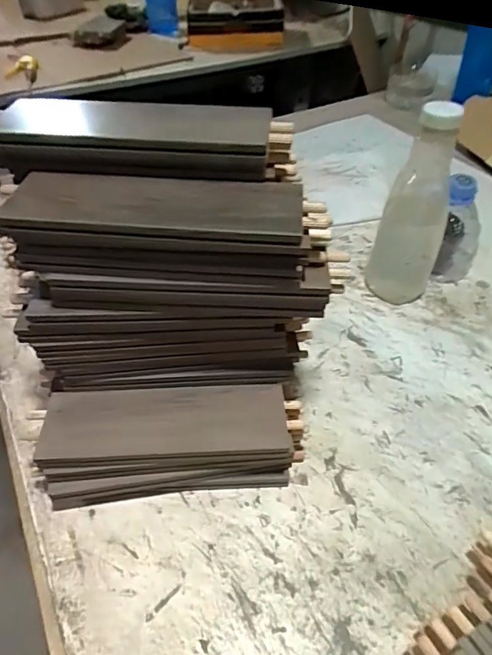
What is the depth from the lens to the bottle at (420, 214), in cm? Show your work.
Edge pixels: (450, 101), (389, 303)
True size across the line of sight ~ 23.1 cm
Size in the image = sqrt((450 - 389)**2 + (303 - 101)**2) = 211 px
Focal length ~ 470 px
Depth = focal length * true size / size in the image = 470 * 23.1 / 211 = 51.5 cm
